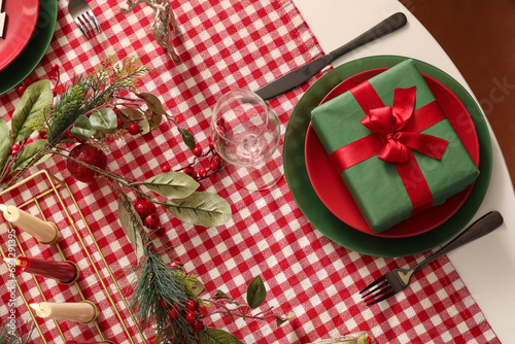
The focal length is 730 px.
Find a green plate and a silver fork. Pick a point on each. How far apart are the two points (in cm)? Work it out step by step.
Green plate: at (337, 225), depth ~ 94.0 cm
Silver fork: at (406, 274), depth ~ 93.8 cm
Difference across the image ~ 10.8 cm
Depth difference = 94.0 - 93.8 = 0.2 cm
Distance = sqrt(difference across the image**2 + depth difference**2) = sqrt(10.8**2 + 0.2**2) = 10.8 cm
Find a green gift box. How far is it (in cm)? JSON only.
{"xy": [393, 146], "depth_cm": 87.7}
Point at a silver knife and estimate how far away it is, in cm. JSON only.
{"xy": [330, 58], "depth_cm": 96.7}
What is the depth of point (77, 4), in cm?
99.1
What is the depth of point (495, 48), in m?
1.290
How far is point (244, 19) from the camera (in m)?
0.999
